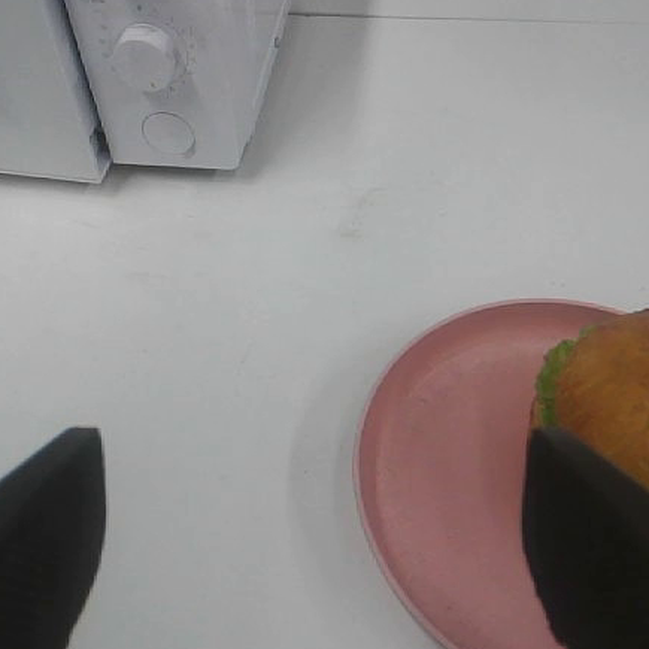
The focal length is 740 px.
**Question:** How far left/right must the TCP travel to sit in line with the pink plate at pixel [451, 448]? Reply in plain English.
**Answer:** The side offset from the fingertips to the pink plate at pixel [451, 448] works out to 7 cm right.

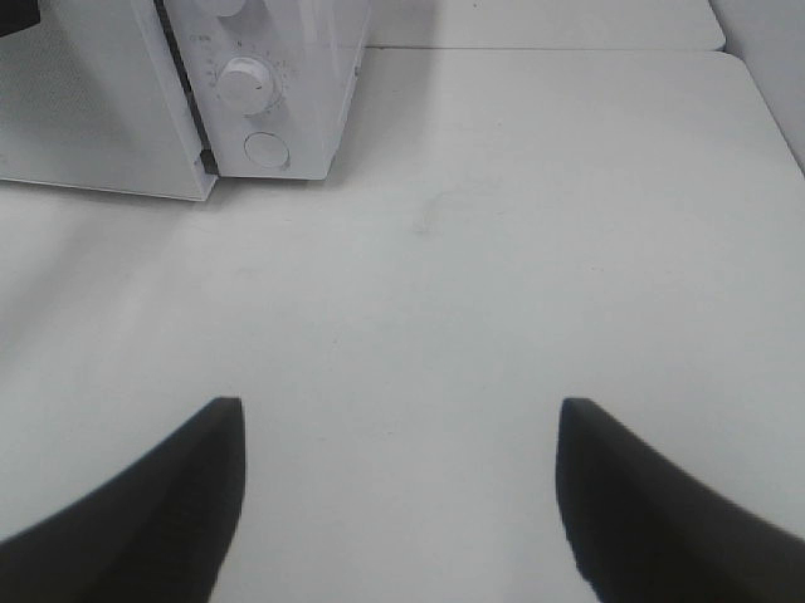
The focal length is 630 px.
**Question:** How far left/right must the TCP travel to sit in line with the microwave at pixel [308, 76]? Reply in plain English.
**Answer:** The side offset from the fingertips to the microwave works out to 6 cm left.

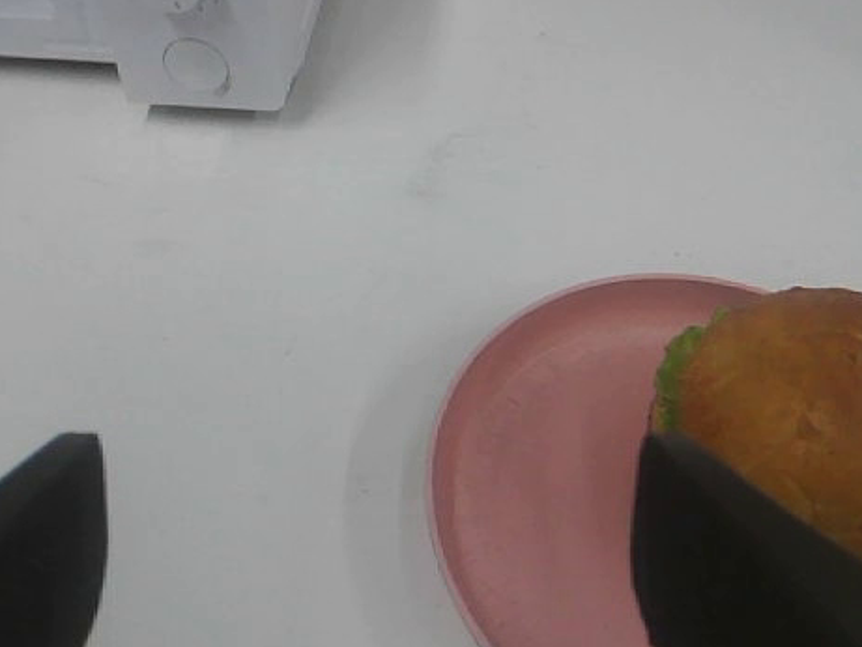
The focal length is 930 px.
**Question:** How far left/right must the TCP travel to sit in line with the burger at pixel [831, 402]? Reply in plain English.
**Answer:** The side offset from the fingertips to the burger at pixel [831, 402] works out to 13 cm right.

